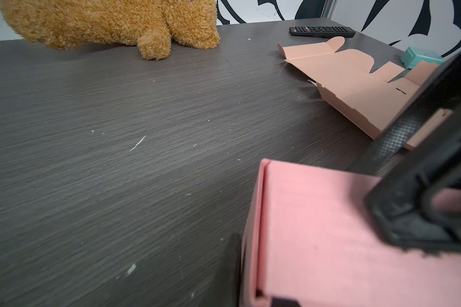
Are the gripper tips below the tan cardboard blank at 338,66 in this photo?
Yes.
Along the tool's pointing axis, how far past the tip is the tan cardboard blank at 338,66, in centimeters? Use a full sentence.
Along the gripper's pointing direction, the tan cardboard blank at 338,66 lies ahead of the fingertips by 33.3 cm.
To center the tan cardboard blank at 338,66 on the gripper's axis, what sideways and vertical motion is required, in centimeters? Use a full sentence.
The alignment correction needed for the tan cardboard blank at 338,66 in the end effector's frame is 19.7 cm right and 6.2 cm up.
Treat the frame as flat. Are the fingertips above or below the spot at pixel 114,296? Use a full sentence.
The fingertips appear above the spot at pixel 114,296 in the frame.
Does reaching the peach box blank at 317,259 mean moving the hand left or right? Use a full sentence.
Measured against the claw, the peach box blank at 317,259 lies right.
